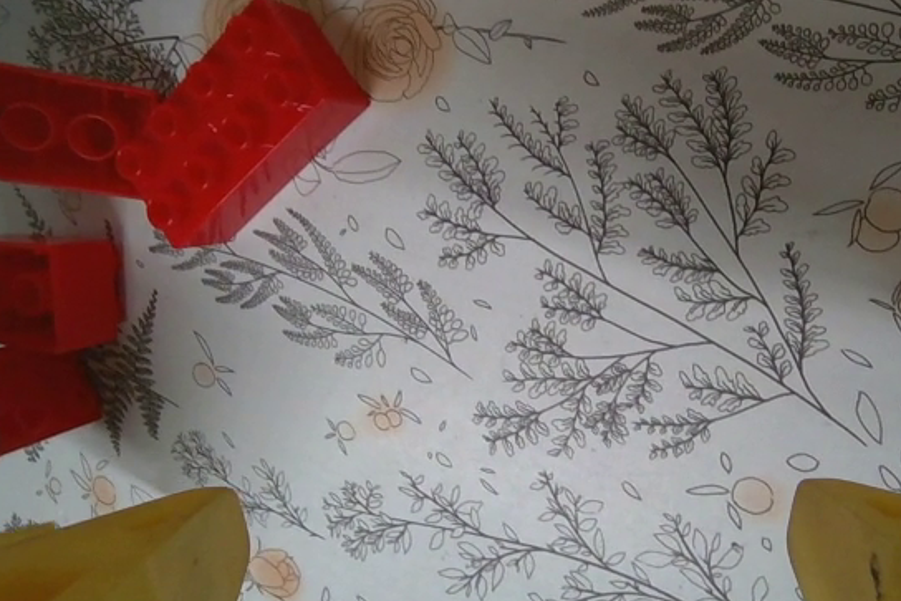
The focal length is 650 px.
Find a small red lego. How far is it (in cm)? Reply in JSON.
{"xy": [270, 93], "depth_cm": 15.0}
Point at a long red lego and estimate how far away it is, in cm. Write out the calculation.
Pixel: (47, 293)
Edge pixels: (48, 240), (48, 351)
Apparent span = 351 − 240 = 111 px
Real span ≈ 3.3 cm
Distance = focal length × real span ÷ apparent span = 650 × 3.3 ÷ 111 = 19.3 cm
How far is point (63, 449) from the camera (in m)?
0.226
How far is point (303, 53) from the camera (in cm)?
15.3
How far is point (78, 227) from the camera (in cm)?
21.0
